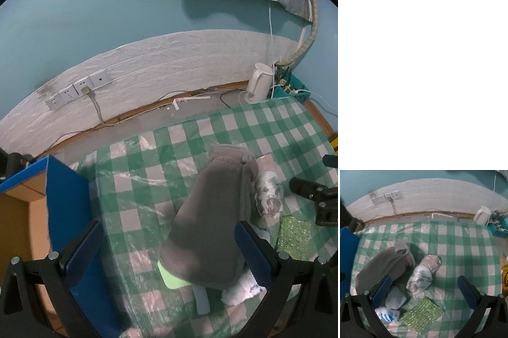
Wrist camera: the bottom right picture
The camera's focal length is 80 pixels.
The plastic-wrapped patterned roll near (x=422, y=278) is how far from the camera?
The range from the camera to the plastic-wrapped patterned roll near (x=422, y=278) is 18.5 cm.
So how far away from us is the white kettle near (x=482, y=215) in this picture?
The white kettle near (x=482, y=215) is at a depth of 49.2 cm.
Tell me if the spot at (x=463, y=257) is farther away than the spot at (x=408, y=310).
yes
Does the camera see the grey rolled sock near (x=396, y=297) at a greater distance than the spot at (x=478, y=235)?
no
Has the spot at (x=455, y=192) got more than 30 cm of space between it and the camera?
yes
Tell which is farther away: the spot at (x=466, y=243) or the spot at (x=436, y=319).
As for the spot at (x=466, y=243) and the spot at (x=436, y=319), the farther away is the spot at (x=466, y=243).
